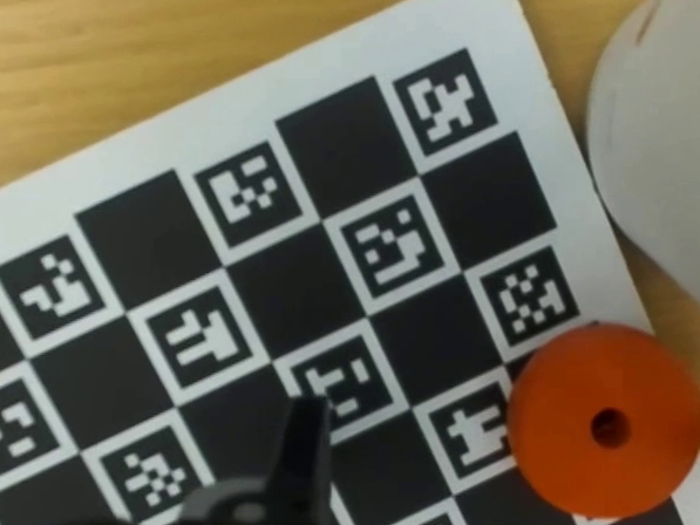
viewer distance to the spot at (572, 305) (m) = 0.164
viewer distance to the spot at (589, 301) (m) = 0.164
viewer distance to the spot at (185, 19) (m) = 0.167
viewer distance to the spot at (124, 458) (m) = 0.165
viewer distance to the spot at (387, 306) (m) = 0.164
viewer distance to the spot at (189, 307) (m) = 0.163
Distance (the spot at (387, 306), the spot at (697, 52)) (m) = 0.089
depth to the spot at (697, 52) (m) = 0.084
